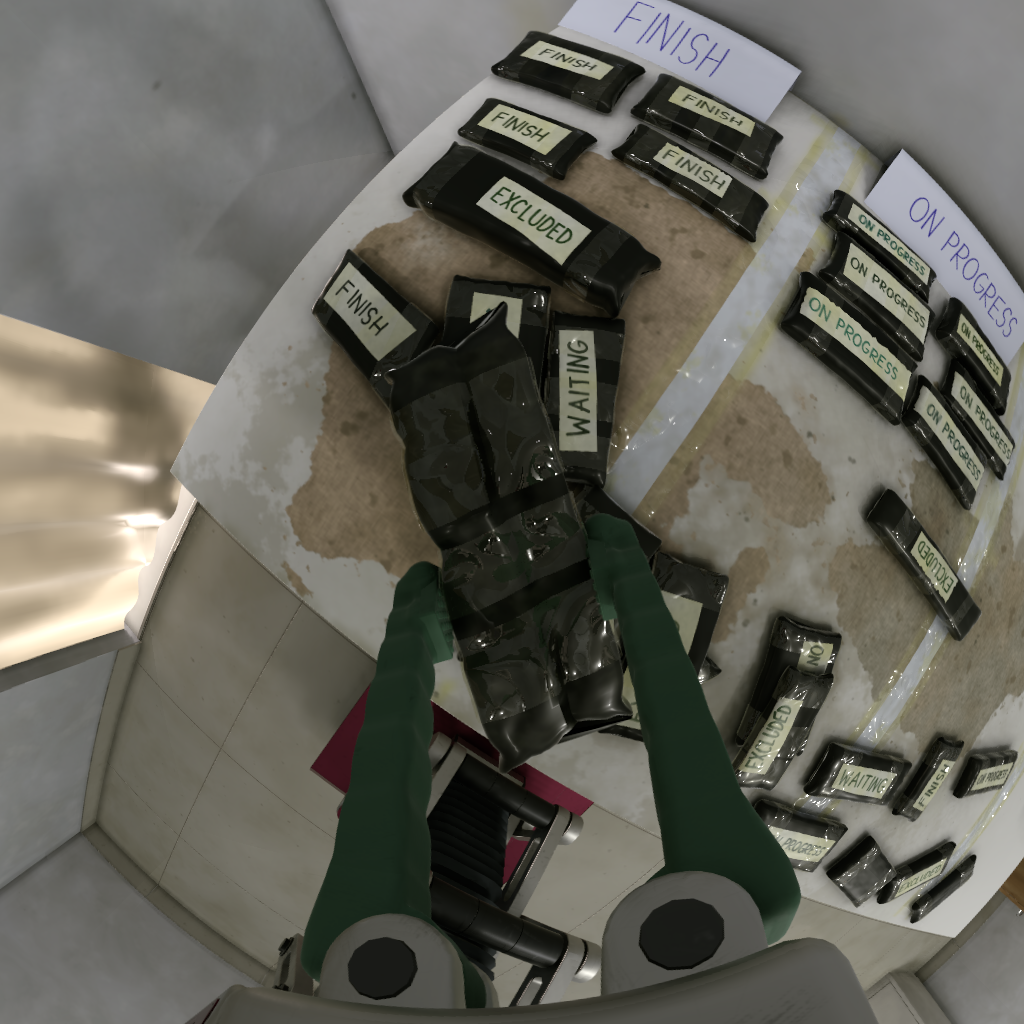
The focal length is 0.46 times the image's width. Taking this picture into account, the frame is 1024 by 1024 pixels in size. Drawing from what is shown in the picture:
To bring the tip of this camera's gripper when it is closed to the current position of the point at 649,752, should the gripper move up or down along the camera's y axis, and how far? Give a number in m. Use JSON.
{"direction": "down", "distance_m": 0.017}

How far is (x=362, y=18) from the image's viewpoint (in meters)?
0.405

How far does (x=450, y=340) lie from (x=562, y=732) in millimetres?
147

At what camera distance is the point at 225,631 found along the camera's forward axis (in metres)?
1.079

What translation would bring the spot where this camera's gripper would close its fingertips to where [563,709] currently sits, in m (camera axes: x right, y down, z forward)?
(0.016, 0.047, -0.020)

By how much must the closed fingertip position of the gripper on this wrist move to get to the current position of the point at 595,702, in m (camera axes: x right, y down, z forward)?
(0.028, 0.047, -0.014)

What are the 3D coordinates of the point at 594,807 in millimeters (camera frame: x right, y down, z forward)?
(215, 768, 1040)

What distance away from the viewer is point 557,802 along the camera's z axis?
0.840m

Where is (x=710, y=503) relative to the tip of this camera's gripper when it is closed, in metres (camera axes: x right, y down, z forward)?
(0.121, -0.027, 0.100)

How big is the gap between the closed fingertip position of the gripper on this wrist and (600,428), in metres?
0.121

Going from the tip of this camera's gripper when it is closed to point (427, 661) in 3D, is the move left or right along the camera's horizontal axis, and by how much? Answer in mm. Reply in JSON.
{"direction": "left", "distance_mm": 25}

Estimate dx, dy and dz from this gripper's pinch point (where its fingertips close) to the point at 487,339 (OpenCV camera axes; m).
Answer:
(-0.010, -0.082, -0.017)

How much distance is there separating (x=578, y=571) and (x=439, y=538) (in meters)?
0.048

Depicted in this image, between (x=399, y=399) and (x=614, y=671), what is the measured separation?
0.396 ft

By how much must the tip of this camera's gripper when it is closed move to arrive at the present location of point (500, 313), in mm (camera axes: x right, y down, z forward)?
(-6, -93, -14)

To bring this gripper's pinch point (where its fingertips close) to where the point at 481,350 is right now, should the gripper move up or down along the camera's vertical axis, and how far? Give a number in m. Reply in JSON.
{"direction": "up", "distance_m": 0.078}

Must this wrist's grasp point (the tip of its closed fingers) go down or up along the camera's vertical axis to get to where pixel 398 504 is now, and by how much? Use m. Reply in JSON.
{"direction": "up", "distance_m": 0.027}

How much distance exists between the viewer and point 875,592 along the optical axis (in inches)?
10.47

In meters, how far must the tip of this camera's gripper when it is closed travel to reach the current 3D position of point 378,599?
0.145

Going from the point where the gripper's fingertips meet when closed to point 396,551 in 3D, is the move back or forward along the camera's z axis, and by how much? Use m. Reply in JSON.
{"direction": "forward", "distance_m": 0.111}
